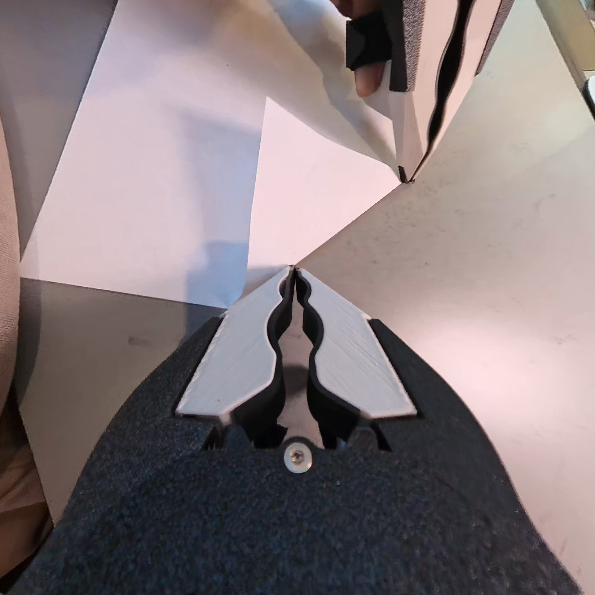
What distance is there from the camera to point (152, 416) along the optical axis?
6.3cm

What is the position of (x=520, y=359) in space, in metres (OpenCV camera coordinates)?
(0.180, 0.050, 0.202)

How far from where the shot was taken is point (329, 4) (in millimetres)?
210

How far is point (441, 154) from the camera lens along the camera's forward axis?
217 mm

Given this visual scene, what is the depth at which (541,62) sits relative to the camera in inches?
11.56

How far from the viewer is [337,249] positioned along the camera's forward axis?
0.562 ft

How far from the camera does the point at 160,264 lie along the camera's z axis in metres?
0.137

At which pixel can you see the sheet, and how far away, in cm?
(145, 193), 14.1 cm

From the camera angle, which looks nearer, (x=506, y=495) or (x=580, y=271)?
(x=506, y=495)

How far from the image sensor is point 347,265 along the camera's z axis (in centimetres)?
17.1

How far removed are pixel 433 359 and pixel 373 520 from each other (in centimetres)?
15.8

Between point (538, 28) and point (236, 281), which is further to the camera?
point (538, 28)

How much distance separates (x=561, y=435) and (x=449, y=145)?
0.850 ft

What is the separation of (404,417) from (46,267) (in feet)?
0.547

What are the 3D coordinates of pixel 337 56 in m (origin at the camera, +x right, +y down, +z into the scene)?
(0.032, -0.195, 0.202)

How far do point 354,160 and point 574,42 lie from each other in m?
0.417

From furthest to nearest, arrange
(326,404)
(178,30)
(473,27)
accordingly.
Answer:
(178,30) > (473,27) > (326,404)

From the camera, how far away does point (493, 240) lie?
0.217 meters
